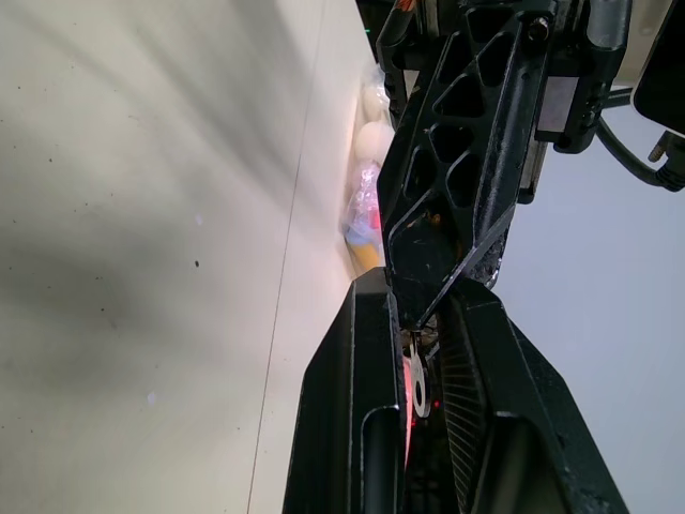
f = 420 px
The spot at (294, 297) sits 34.5 centimeters from the camera.
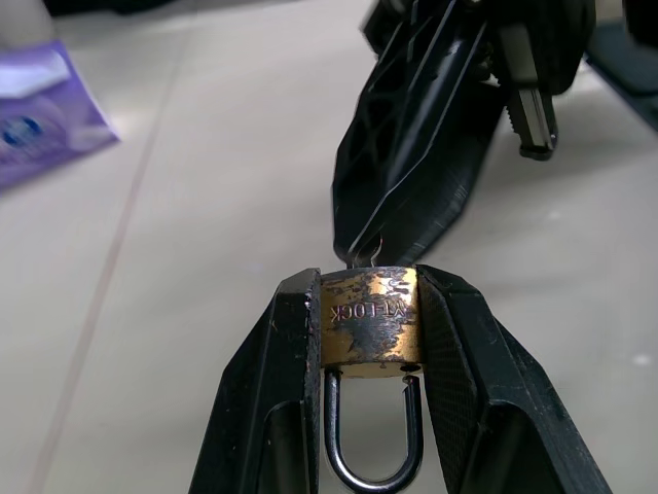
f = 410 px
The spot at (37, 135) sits 30.7 centimeters from the camera.
